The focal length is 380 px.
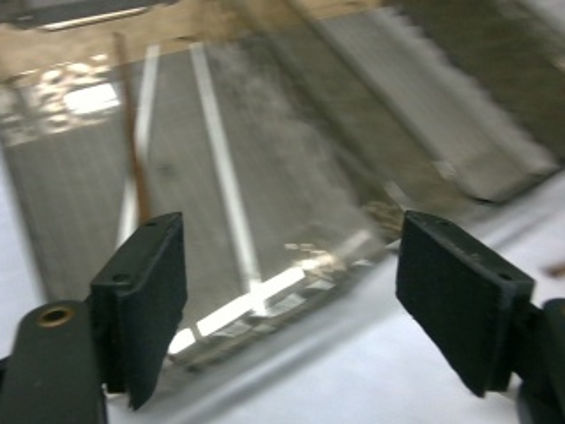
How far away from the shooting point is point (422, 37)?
361mm

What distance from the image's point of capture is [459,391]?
220 millimetres

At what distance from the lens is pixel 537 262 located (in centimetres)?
27.6

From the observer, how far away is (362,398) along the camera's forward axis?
208 millimetres

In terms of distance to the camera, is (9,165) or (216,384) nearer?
(9,165)

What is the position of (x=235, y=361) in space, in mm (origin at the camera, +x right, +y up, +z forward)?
(-25, -80, 204)

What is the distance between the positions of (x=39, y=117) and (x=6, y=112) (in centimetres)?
2.0

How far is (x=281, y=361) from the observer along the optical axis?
0.21 meters

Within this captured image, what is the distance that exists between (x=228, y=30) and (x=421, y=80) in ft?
0.60

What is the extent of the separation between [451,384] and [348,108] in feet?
0.57

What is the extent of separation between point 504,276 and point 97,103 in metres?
0.28

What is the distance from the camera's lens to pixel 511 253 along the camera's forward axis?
27.6 centimetres

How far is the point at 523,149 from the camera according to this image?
12.43 inches

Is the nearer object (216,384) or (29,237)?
(29,237)

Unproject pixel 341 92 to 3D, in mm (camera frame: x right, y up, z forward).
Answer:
(37, 76, 246)

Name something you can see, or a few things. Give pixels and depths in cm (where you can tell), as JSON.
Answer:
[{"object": "chopsticks", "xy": [219, 166], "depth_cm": 26.1}, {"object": "bin", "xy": [278, 310]}]

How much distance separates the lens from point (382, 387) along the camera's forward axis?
21.3cm

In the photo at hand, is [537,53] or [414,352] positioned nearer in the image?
[414,352]
